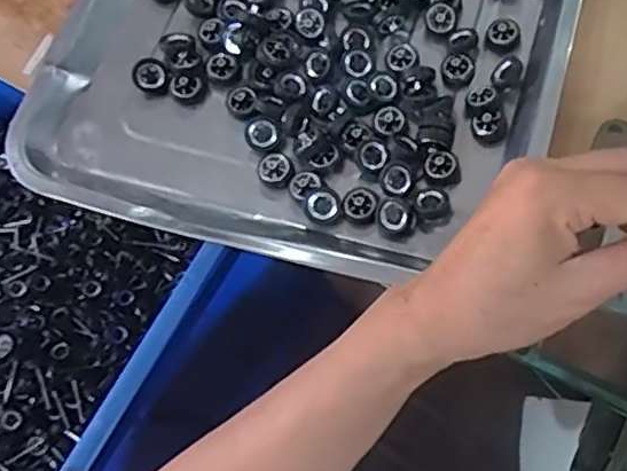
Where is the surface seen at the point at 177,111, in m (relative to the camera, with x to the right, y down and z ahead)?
(-0.075, -0.073, 0.420)

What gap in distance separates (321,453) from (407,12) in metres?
0.253

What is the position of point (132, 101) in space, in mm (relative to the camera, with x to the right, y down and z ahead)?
(-101, -79, 425)

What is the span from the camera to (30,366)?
2.192 ft

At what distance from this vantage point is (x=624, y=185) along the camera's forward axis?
23.3cm

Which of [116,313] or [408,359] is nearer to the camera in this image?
[408,359]

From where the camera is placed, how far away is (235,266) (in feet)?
2.147

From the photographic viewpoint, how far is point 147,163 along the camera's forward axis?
41.4 centimetres

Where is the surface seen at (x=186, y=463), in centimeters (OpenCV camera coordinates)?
(-5.1, 9.6, 31.8)

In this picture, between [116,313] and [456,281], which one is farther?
[116,313]

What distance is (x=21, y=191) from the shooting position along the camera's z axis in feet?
2.760

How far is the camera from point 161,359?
0.617m

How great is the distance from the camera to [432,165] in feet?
1.211

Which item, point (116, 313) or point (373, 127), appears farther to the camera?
point (116, 313)

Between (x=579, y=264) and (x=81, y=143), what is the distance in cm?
29.4

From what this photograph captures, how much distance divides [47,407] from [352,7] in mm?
467

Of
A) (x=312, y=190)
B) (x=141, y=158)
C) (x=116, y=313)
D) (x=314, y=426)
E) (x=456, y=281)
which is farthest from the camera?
(x=116, y=313)

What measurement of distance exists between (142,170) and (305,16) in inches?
5.06

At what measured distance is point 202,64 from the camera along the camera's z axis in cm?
41.8

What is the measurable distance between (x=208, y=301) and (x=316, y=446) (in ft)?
1.172

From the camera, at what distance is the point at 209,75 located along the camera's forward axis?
1.370 ft

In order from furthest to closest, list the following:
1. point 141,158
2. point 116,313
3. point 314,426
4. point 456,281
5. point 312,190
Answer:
point 116,313, point 141,158, point 312,190, point 314,426, point 456,281
